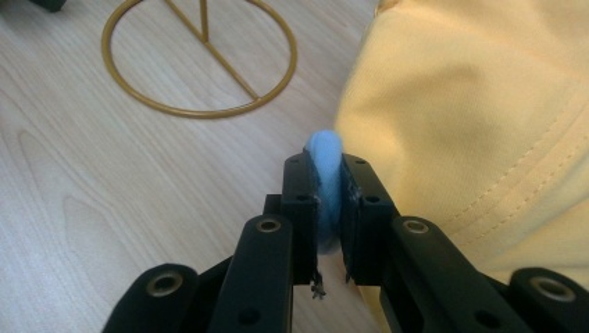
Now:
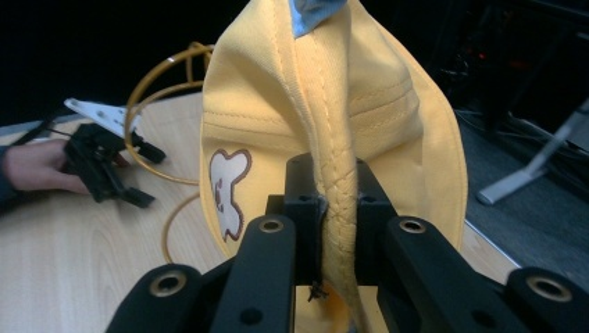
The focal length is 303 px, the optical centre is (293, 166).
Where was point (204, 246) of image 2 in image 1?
[180, 64]
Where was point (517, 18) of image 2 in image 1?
out of view
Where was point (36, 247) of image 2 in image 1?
out of view
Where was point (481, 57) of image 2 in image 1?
out of view
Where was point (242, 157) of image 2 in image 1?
out of view
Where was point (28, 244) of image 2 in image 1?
out of view
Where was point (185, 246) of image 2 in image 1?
[147, 65]
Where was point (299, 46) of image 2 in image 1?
out of view
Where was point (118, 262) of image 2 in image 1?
[31, 94]
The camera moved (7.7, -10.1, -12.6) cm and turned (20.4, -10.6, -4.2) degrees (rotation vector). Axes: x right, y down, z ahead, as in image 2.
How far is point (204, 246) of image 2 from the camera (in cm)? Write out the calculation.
Same point in image 1: (180, 64)
Lens distortion: small
With the camera's turn undone = (180, 64) rotated by (-20.4, 10.6, 4.2) degrees = (248, 173)
Parallax in y = 173 - 246 = -73 px
Pixels from centre = 173 - 166 = 7 px
Depth = (focal length × move down - pixels from centre × move ahead) / parallax = (303 × (-10.1) - 7 × (-12.6)) / (-73) = (-3060.3 - (-88.2)) / (-73) = -2972.1 / (-73) = 40.7 cm
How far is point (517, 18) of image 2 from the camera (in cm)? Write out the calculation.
Same point in image 1: out of view, so can't triangulate
Depth ≈ 144.2 cm
